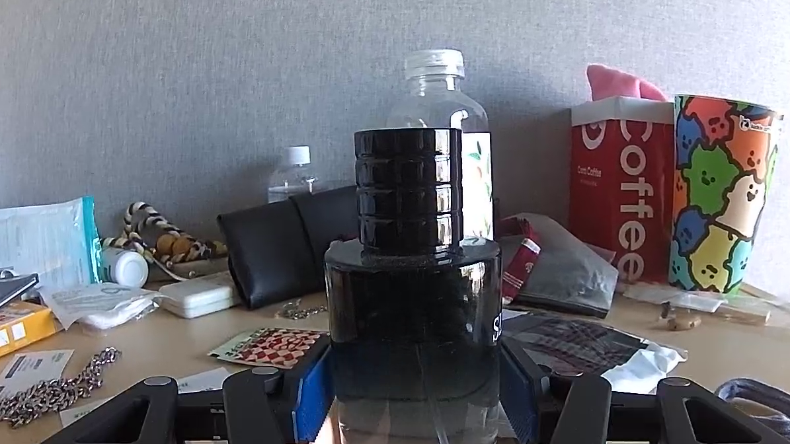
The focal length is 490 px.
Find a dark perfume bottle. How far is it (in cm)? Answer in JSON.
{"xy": [412, 291], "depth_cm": 11.8}
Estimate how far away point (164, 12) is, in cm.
43.5
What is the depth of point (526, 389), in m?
0.104
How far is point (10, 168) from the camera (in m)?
0.454
